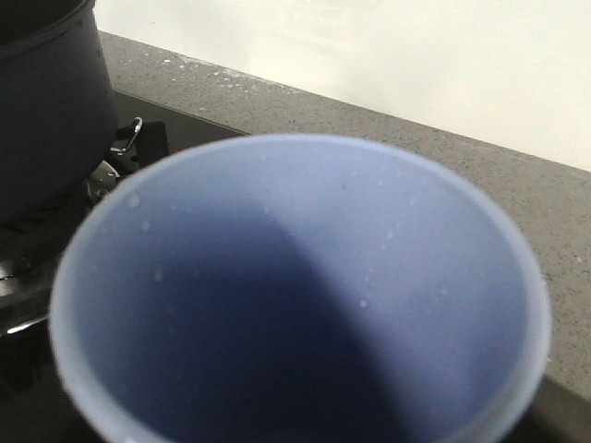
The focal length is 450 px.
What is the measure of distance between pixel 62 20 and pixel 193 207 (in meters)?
0.142

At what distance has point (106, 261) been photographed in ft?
0.274

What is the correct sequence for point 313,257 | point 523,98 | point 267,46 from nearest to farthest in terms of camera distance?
point 313,257, point 523,98, point 267,46

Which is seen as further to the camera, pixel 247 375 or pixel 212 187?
pixel 247 375

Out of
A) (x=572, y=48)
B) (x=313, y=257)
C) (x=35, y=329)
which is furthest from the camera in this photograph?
(x=572, y=48)

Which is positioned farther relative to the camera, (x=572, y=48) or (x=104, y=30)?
(x=104, y=30)

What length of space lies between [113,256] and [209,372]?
0.049 m

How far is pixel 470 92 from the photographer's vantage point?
0.390 metres

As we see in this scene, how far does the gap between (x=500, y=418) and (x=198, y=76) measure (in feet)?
1.500

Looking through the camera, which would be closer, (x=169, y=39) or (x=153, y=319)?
(x=153, y=319)

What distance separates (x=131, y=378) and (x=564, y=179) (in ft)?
1.304

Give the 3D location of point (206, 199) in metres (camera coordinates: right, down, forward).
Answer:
(-0.020, -0.003, 0.104)

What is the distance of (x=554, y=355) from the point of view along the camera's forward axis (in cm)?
26.7

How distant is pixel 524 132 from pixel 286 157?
35.3 centimetres

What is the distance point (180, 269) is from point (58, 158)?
0.480 ft

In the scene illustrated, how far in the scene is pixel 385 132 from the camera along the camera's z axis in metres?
0.415

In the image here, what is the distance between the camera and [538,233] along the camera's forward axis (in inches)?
13.28

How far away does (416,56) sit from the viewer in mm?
390

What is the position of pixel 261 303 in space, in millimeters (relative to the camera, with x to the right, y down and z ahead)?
(-8, 25, 124)

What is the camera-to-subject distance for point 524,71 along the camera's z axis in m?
0.362

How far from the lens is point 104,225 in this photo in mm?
84

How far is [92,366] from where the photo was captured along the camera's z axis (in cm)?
7.0

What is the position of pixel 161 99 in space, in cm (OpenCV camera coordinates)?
(-12.4, -10.6, 43.1)
